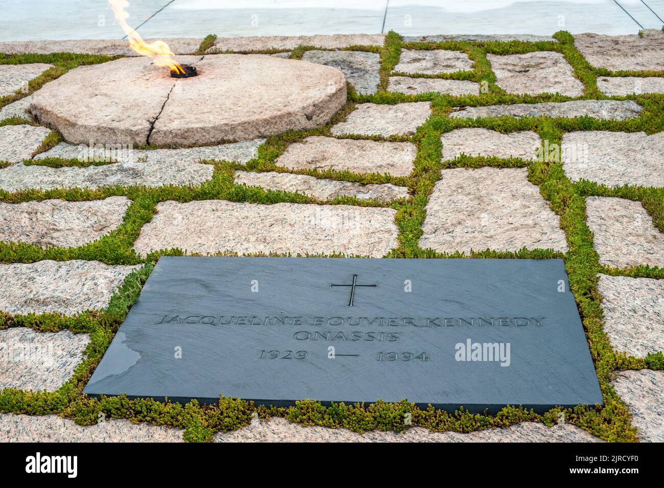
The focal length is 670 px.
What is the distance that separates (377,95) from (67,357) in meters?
3.47

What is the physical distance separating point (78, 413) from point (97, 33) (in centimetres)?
619

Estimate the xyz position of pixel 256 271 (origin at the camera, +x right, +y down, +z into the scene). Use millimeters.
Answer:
(-363, 133, 3215)

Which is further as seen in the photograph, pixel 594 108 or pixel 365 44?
pixel 365 44

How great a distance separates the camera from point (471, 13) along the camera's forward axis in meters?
8.10

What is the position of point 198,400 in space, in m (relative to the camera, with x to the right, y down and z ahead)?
(-0.51, 0.60, 2.56)

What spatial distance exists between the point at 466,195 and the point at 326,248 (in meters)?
0.99

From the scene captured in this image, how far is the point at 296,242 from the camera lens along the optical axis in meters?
3.60

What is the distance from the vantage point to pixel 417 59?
21.0ft

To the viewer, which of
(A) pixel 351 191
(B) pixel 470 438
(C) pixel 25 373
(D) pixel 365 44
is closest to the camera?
(B) pixel 470 438

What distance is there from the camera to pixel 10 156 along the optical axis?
15.6 ft

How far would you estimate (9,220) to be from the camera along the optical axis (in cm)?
391

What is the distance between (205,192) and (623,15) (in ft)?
19.5

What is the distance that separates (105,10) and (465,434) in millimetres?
8384

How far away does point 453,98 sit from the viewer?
17.6 feet

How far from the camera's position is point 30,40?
7379mm

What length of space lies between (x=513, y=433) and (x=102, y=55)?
5647mm

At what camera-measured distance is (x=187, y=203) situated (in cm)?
404

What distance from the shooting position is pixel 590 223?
11.9ft

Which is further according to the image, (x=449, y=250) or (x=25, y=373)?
(x=449, y=250)

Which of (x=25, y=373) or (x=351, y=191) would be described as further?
(x=351, y=191)

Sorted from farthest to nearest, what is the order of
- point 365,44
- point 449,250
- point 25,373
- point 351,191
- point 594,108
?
point 365,44, point 594,108, point 351,191, point 449,250, point 25,373

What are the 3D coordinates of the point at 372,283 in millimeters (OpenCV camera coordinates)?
(187, 182, 3084)
